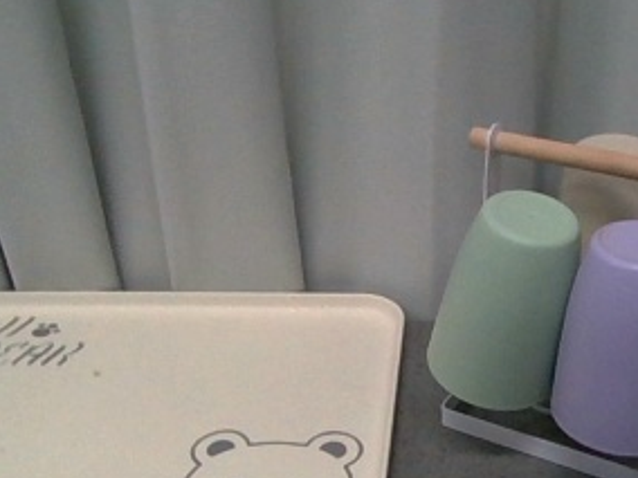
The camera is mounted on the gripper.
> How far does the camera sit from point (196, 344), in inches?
26.4
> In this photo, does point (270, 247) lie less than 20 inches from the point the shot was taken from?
no
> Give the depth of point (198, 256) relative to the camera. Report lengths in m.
0.700
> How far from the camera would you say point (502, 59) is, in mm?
597
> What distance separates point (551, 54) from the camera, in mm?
617
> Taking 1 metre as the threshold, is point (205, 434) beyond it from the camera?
no
